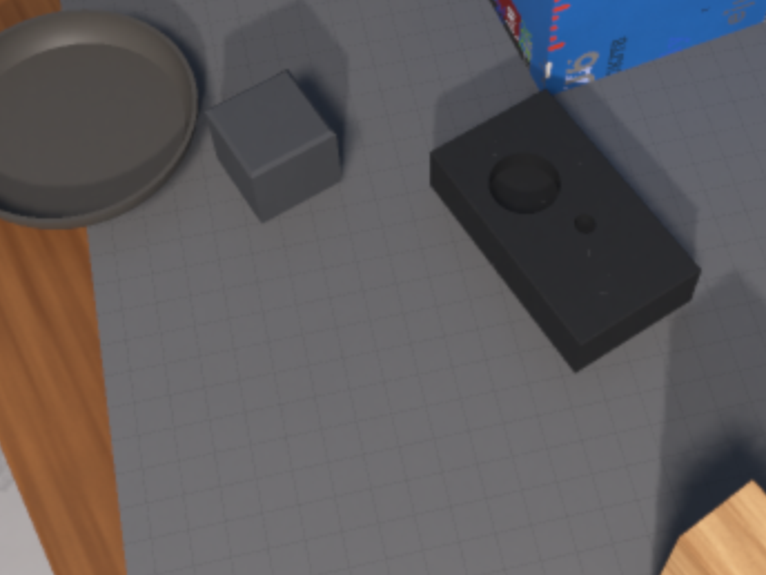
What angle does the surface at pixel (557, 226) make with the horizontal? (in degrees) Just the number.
0
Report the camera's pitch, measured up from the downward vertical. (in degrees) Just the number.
28
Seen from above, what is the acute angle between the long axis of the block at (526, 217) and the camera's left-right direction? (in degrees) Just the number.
58
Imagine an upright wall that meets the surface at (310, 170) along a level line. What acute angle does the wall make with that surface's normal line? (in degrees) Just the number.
90
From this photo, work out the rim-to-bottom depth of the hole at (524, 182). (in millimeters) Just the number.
8
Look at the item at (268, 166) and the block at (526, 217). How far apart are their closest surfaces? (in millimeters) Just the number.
31
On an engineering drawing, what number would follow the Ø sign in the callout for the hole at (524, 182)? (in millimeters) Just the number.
24
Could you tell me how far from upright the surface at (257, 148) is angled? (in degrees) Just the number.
90
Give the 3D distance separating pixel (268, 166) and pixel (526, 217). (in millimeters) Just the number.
85
